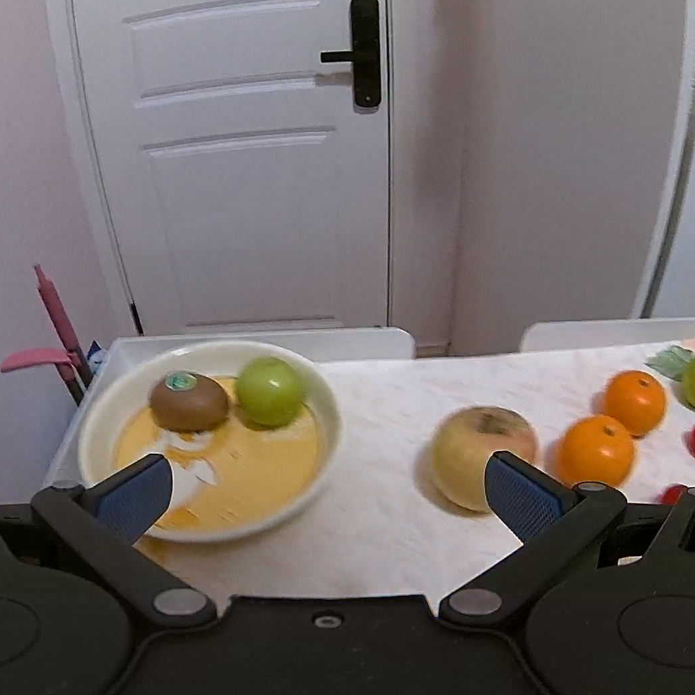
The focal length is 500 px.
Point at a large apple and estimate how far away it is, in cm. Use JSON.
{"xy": [476, 449], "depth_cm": 29.3}
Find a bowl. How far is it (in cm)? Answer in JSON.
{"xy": [92, 427], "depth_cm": 34.9}
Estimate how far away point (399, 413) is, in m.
0.401
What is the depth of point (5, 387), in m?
0.859
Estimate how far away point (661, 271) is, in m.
0.485
